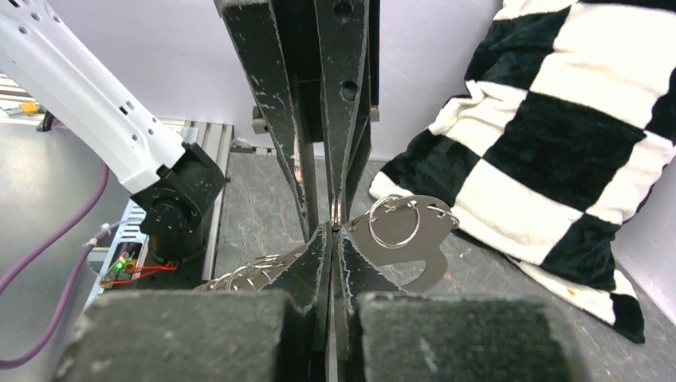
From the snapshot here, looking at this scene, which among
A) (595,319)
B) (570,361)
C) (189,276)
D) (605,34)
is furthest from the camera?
(595,319)

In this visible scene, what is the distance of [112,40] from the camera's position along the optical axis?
1.848 feet

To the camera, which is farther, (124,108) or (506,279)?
(506,279)

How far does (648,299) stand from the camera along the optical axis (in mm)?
570

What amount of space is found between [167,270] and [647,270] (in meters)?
0.78

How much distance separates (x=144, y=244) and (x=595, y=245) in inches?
25.23

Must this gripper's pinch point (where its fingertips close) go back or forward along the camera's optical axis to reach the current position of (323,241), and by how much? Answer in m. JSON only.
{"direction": "back", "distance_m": 0.030}

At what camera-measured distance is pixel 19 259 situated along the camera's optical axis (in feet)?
1.31

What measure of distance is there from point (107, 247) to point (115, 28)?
0.36m

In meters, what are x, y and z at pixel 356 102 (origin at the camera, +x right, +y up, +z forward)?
(0.009, 0.041, 0.157)

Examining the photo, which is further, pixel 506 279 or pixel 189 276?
pixel 506 279

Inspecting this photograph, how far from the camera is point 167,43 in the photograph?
57.6cm

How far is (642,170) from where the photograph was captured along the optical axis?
0.48 m

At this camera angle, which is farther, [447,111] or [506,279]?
[447,111]

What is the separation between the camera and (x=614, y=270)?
21.61 inches

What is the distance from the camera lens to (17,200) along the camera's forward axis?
0.46m

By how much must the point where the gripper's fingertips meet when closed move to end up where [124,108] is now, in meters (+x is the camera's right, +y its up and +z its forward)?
(-0.198, 0.096, 0.174)

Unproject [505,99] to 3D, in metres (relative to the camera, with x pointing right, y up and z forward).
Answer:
(0.256, 0.140, 0.521)

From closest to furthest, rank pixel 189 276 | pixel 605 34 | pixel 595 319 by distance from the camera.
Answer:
1. pixel 189 276
2. pixel 605 34
3. pixel 595 319

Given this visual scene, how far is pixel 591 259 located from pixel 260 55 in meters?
0.58

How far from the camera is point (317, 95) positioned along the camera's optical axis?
0.16 metres

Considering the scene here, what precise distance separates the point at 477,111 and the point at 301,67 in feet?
1.57

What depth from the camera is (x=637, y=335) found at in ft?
1.62

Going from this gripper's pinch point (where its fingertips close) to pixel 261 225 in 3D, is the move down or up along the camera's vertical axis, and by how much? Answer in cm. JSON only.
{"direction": "down", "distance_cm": 3.3}

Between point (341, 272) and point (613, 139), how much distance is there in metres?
0.53

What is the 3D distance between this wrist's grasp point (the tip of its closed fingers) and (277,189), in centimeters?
44.5

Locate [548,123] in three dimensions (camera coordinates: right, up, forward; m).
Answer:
(0.299, 0.096, 0.481)
